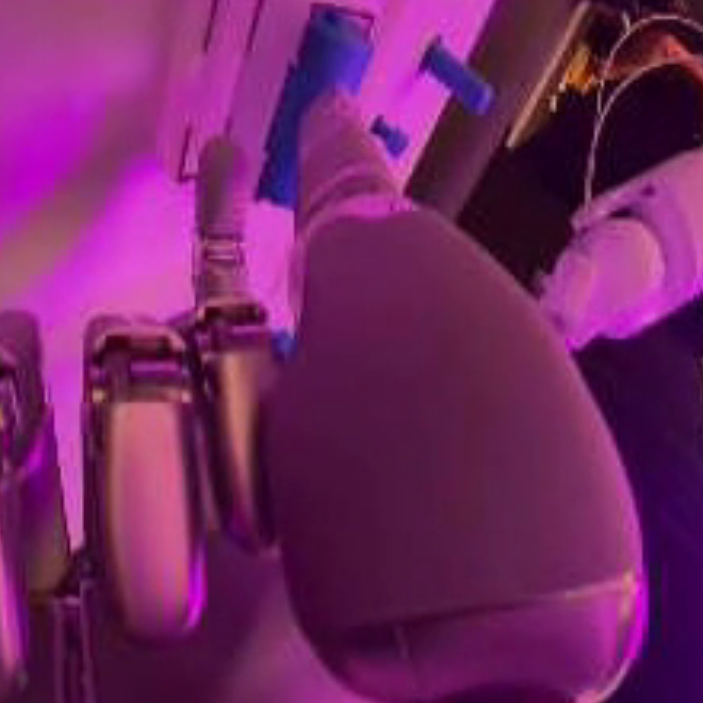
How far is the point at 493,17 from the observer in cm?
30.3

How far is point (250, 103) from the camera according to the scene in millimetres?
130

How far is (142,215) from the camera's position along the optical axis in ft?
0.450

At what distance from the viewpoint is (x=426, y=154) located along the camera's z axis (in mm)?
389

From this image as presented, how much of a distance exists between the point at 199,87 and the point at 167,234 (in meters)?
0.058

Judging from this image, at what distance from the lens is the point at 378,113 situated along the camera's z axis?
0.226 metres

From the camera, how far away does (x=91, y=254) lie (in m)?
0.127

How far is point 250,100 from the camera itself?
5.06 inches

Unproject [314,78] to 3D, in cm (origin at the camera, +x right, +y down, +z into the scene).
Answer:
(-1.1, -7.1, 12.8)

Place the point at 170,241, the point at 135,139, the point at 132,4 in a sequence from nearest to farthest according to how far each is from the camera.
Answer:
the point at 132,4 → the point at 135,139 → the point at 170,241

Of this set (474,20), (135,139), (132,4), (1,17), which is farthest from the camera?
(474,20)

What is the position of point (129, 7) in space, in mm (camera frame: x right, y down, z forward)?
(-57, -70, 86)

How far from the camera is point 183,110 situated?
0.114 meters

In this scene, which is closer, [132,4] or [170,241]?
[132,4]

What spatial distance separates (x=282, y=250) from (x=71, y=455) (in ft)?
0.483

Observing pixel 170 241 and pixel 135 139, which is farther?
pixel 170 241

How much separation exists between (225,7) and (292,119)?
44mm

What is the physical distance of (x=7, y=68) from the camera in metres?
0.069

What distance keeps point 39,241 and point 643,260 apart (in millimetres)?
449

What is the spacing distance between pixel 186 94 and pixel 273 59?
30mm

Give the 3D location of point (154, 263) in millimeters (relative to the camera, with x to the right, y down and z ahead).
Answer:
(-79, -27, 159)

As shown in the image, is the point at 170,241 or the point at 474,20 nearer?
the point at 170,241
